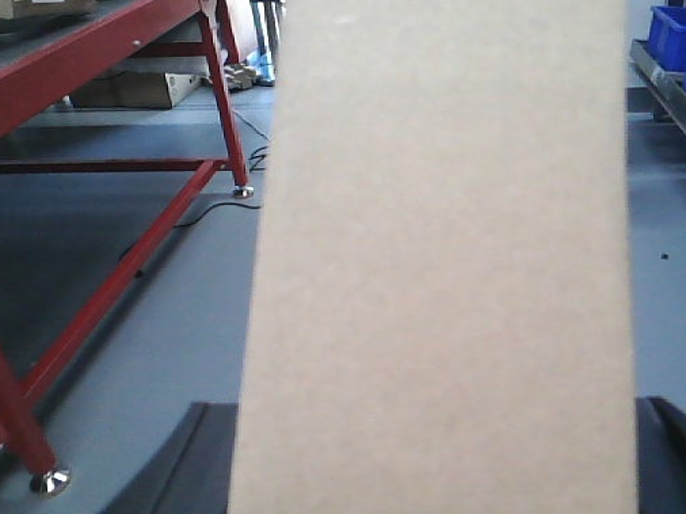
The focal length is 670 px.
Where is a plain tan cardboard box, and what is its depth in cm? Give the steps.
Position in the image: (439, 285)
Edge pixels: (254, 283), (628, 283)
Apparent span = 628 - 254 = 374 px
True span ≈ 4.4 cm
Depth = focal length · true span / apparent span = 670 · 4.4 / 374 = 7.9 cm
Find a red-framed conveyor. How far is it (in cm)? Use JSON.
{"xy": [80, 53], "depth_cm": 152.1}
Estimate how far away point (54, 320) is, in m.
1.939
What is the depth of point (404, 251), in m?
0.079
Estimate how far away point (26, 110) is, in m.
1.320
